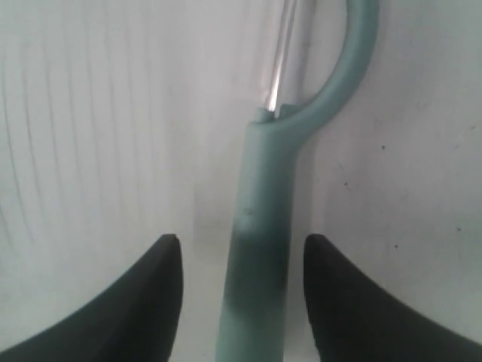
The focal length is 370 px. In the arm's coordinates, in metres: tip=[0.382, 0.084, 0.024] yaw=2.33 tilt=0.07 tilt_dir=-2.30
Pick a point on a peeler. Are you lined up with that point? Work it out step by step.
Peeler: at (260, 219)
Going straight down, the gripper lands at: (244, 269)
Offset right in the picture: about 0.004 m
Offset up in the picture: about 0.017 m
Picture right, in the arm's axes = (cos(yaw), sin(yaw)) = (cos(2.33), sin(2.33)) = (-0.688, 0.725)
Picture up, in the arm's axes = (-sin(yaw), cos(yaw)) = (-0.725, -0.688)
Move = offset right * picture right + offset up * picture up = 0.004 * (-0.688, 0.725) + 0.017 * (-0.725, -0.688) = (-0.015, -0.009) m
Goal = tip + move = (0.382, 0.084) + (-0.015, -0.009) = (0.367, 0.075) m
Length of the move = sqrt((-0.015)^2 + (-0.009)^2) = 0.017 m
Lined up (within 0.02 m)? 0.017 < 0.02, so yes
